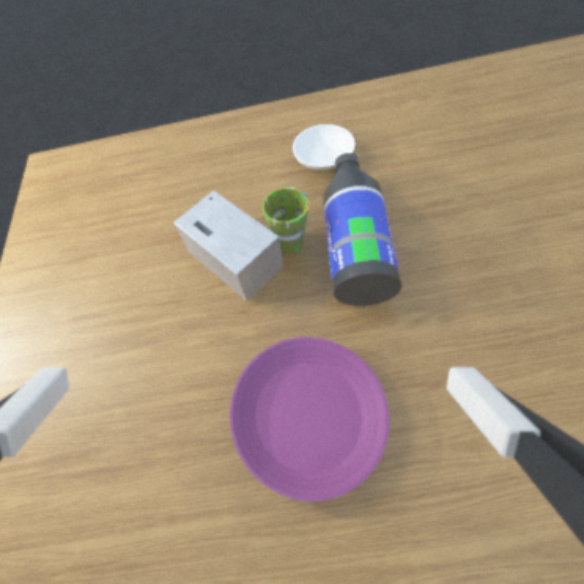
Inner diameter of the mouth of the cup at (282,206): 5 centimetres
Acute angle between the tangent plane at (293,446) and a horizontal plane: 0 deg
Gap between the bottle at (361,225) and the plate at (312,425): 5 centimetres
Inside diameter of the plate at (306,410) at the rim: 14 centimetres
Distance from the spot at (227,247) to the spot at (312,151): 23 centimetres
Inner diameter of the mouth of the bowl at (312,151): 8 centimetres
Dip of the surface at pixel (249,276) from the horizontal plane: 89 deg
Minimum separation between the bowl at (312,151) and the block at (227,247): 13 centimetres
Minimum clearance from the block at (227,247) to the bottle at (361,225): 5 centimetres
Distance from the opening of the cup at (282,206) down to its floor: 7 centimetres
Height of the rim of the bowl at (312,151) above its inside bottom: 2 centimetres
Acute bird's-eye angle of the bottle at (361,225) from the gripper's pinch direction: 90 deg
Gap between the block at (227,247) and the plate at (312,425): 7 centimetres
